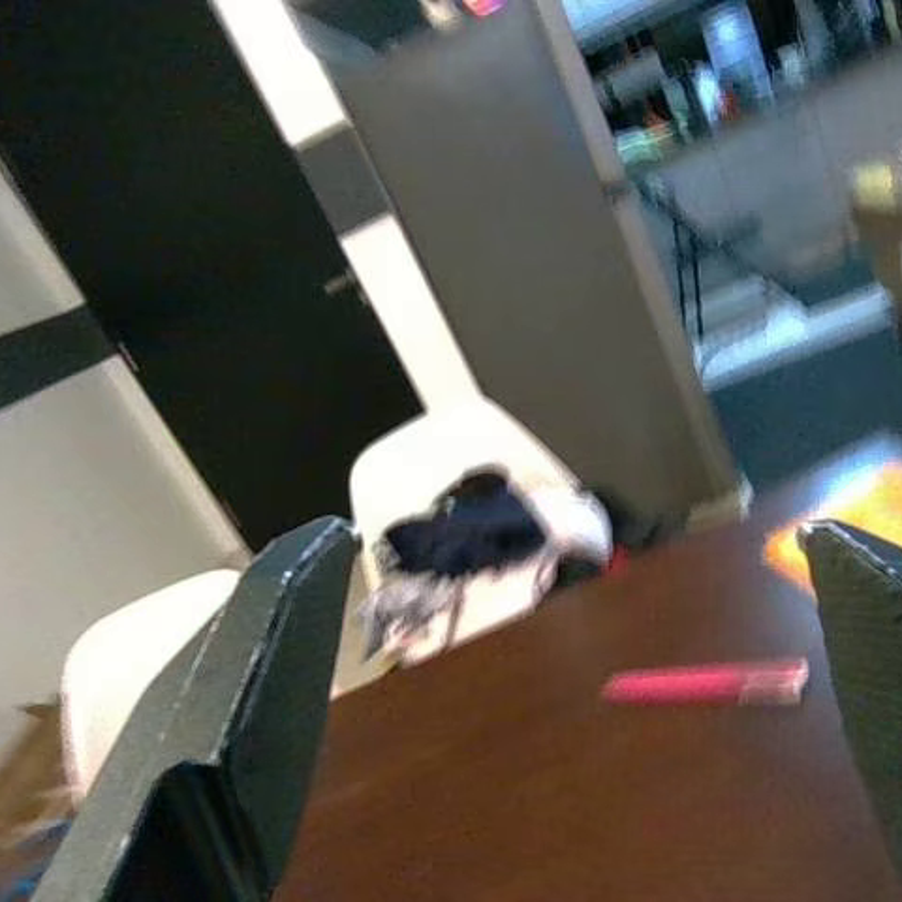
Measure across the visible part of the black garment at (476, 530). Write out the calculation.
Actual size: about 17.6 cm
Edges: (413, 573), (519, 501)
Size in the image = sqrt((519 - 413)^2 + (573 - 501)^2) = 128 px
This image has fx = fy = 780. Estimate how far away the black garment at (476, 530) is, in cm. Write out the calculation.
Distance from the camera = focal length * actual size / size in the image = 780 * 17.6 / 128 = 107.3 cm
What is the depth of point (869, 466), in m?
0.63
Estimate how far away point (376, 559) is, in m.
1.16
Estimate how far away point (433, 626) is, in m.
0.99
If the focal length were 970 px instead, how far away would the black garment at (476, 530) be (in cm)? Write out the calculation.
Distance from the camera = focal length * actual size / size in the image = 970 * 17.6 / 128 = 133.4 cm
